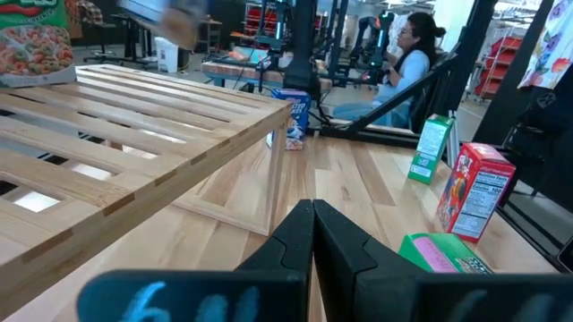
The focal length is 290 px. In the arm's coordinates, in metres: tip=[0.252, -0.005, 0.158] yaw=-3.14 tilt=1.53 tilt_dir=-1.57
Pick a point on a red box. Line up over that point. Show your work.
Red box: pixel (482, 173)
Going straight down, the gripper lands at: (312, 233)
Gap right in the image ≈ 0.242 m
Gap up in the image ≈ 0.240 m
Image right, in the arm's axes = (cos(yaw), sin(yaw)) = (cos(-3.14), sin(-3.14)) = (-1.000, -0.002)
Image up, in the arm's axes = (-sin(yaw), cos(yaw)) = (0.002, -1.000)
Move = gap right × image right + gap up × image up = 0.242 × (-1.000, -0.002) + 0.240 × (0.002, -1.000) = (-0.242, -0.240) m
New position = tip + move = (0.252, -0.005) + (-0.242, -0.240) = (0.010, -0.245) m
Length of the move = √((-0.242)² + (-0.240)²) = 0.341 m
Lined up before the move (within 0.02 m)? 0.341 ≥ 0.02, so no
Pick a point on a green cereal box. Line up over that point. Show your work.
Green cereal box: pixel (37, 58)
Going straight down, the gripper lands at: (312, 233)
Gap right in the image ≈ -0.225 m
Gap up in the image ≈ 0.158 m
Image right, in the arm's axes = (cos(yaw), sin(yaw)) = (cos(-3.14), sin(-3.14)) = (-1.000, -0.002)
Image up, in the arm's axes = (-sin(yaw), cos(yaw)) = (0.002, -1.000)
Move = gap right × image right + gap up × image up = -0.225 × (-1.000, -0.002) + 0.158 × (0.002, -1.000) = (0.225, -0.158) m
New position = tip + move = (0.252, -0.005) + (0.225, -0.158) = (0.477, -0.163) m
Length of the move = √(0.225² + (-0.158)²) = 0.275 m
Lined up before the move (within 0.02 m)? 0.275 ≥ 0.02, so no
